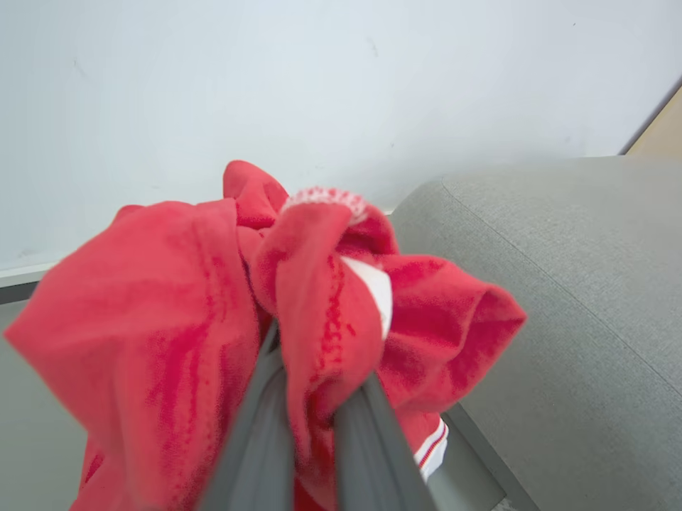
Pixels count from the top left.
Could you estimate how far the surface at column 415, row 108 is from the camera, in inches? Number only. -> 29.2
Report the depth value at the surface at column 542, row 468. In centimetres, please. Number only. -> 43.2
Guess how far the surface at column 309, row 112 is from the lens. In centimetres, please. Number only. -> 61.0
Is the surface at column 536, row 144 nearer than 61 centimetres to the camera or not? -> No
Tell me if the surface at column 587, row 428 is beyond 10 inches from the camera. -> Yes
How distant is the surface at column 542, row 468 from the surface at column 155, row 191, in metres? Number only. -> 0.675
